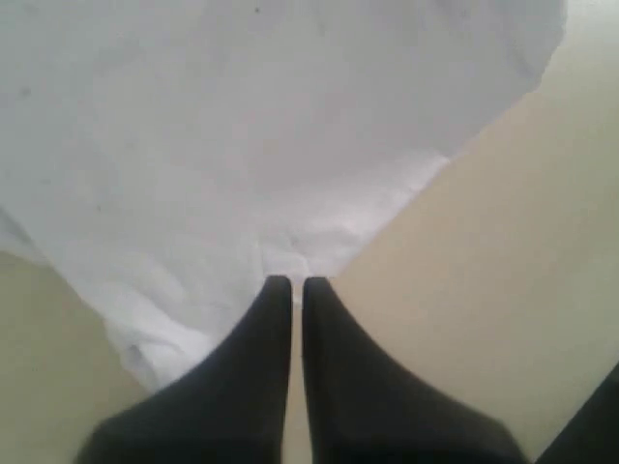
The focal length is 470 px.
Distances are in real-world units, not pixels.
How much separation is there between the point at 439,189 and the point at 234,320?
14.6 cm

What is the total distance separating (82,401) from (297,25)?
22.7 cm

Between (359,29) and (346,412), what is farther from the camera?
(359,29)

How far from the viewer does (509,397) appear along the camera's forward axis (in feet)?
0.985

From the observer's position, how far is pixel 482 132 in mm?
308

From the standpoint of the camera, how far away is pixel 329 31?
28.2cm

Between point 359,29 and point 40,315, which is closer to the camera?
point 40,315

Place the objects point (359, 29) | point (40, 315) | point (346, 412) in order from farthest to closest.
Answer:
point (359, 29) → point (40, 315) → point (346, 412)

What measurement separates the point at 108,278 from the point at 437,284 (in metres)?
0.185

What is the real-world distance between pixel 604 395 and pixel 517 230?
12.9 centimetres

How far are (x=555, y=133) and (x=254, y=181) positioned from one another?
8.29 inches

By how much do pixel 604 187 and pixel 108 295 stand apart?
1.069ft

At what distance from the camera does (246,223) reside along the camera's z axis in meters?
0.258

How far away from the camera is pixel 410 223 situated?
0.287 meters

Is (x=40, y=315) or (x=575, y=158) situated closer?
(x=40, y=315)

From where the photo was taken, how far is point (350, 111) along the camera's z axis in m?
0.281

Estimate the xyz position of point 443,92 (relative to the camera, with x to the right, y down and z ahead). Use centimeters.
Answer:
(8.6, -7.5, 30.1)

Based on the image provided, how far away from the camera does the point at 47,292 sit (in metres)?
0.227

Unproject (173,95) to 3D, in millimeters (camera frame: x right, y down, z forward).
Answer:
(-71, -61, 253)

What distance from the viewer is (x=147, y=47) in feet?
0.824

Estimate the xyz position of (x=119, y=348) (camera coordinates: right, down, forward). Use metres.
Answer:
(-0.092, 0.067, 0.235)

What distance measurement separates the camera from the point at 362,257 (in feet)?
0.905

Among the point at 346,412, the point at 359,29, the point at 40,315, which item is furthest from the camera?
the point at 359,29
